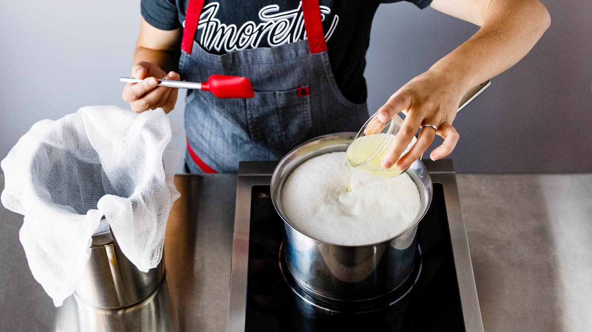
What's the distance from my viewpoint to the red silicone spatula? ~124.0 centimeters
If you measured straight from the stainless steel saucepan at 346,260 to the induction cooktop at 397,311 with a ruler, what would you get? ~13.1 centimeters
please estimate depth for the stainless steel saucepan ~103.5 centimeters
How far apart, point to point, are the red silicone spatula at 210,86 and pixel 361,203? ~32.4 centimeters
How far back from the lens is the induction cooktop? ~110.4 centimeters
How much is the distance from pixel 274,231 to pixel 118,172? ~25.3 centimeters
